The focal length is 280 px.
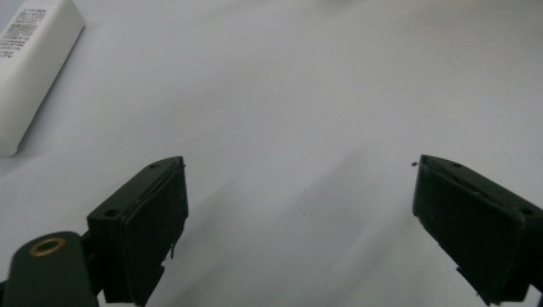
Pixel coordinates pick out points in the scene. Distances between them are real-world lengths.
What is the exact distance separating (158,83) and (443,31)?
0.18m

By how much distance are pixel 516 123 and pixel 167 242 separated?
177 mm

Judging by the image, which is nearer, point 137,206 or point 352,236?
point 137,206

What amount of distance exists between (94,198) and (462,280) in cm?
15.3

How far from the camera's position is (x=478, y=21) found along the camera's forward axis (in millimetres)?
182

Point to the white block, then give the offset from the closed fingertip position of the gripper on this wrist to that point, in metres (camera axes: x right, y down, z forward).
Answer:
(28, 70), offset (-0.119, -0.045, 0.011)

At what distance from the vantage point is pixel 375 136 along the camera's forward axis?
137 mm

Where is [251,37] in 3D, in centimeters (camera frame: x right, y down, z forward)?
(-1.2, -6.9, 16.5)

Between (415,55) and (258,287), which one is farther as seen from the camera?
(415,55)

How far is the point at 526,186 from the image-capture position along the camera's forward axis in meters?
0.13

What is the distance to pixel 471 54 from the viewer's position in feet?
0.55

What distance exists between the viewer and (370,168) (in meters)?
0.13

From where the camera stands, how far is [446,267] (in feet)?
0.36

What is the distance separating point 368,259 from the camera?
111 millimetres

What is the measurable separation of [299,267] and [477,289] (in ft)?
0.19

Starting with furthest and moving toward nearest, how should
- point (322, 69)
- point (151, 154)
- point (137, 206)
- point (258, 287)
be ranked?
point (322, 69) → point (151, 154) → point (258, 287) → point (137, 206)

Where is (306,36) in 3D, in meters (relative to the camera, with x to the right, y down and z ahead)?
(0.021, -0.071, 0.168)

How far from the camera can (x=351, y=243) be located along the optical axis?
113 millimetres
